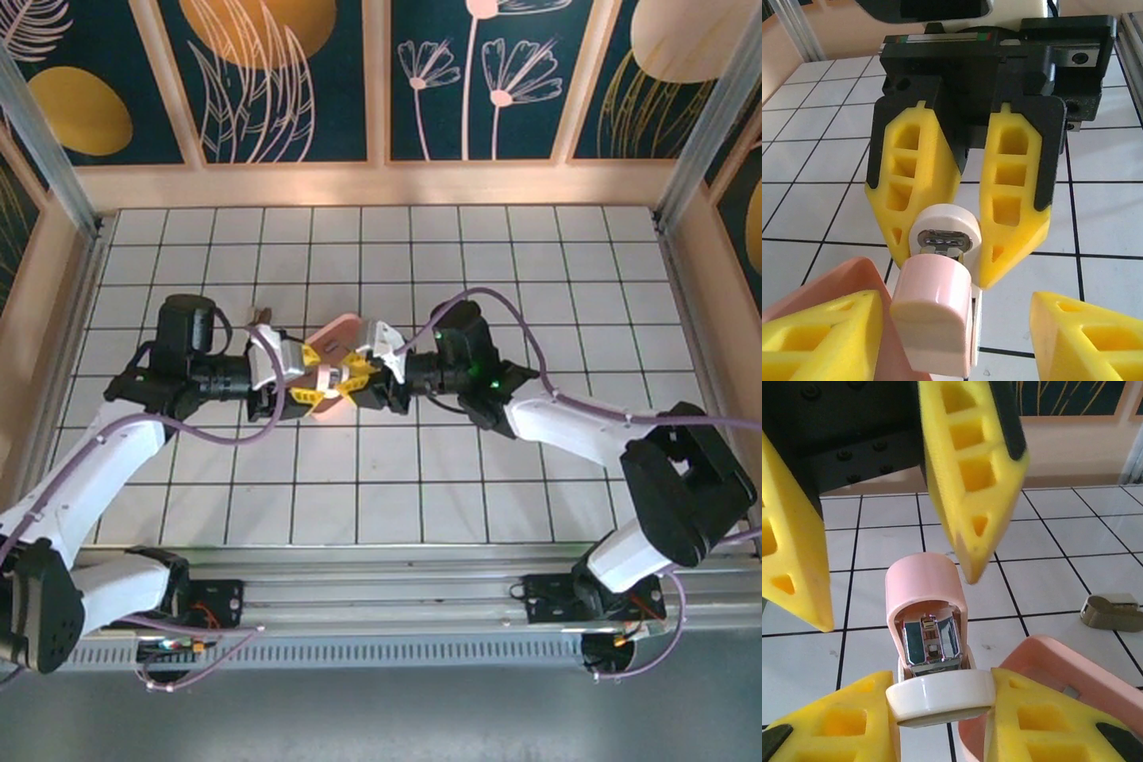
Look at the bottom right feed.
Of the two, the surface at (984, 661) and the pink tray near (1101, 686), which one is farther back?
surface at (984, 661)
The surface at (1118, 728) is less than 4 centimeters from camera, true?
no
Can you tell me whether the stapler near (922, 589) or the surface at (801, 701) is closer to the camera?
stapler near (922, 589)
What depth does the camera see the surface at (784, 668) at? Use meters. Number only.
0.301
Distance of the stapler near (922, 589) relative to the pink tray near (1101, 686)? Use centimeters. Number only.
25.9
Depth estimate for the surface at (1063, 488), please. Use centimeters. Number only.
62.0
